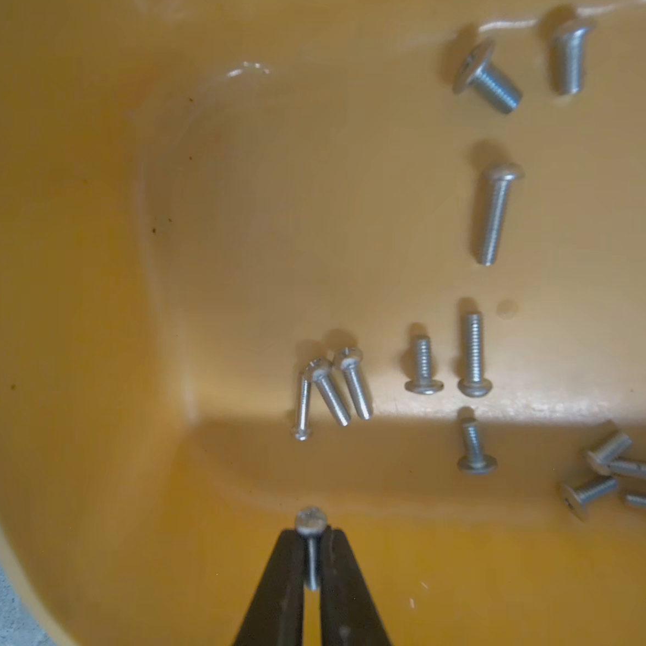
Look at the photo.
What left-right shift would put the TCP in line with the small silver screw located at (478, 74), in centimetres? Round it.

Right by 4 cm.

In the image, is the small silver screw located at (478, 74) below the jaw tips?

No.

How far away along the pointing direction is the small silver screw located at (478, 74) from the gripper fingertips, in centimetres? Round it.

Approximately 4 cm.

